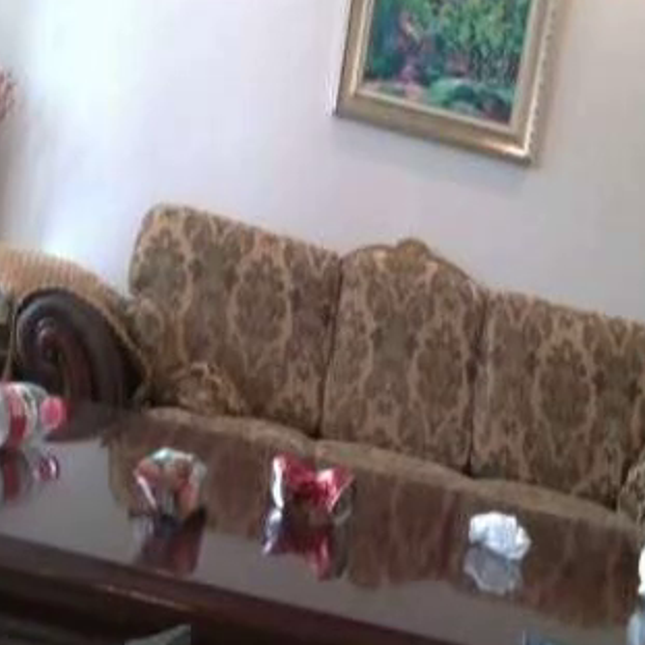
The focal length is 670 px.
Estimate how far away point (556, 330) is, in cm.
237.5
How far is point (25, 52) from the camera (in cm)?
264.1
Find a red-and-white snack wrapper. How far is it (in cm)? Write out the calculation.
Position in the image: (171, 478)
Edges: (133, 475), (201, 492)
Span in the image = √((201 − 133)² + (492 − 475)²) = 70 px
True span ≈ 7.3 cm
Distance = focal length × true span ÷ span in the image = 670 × 7.3 ÷ 70 = 69.9 cm
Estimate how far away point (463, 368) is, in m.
2.381
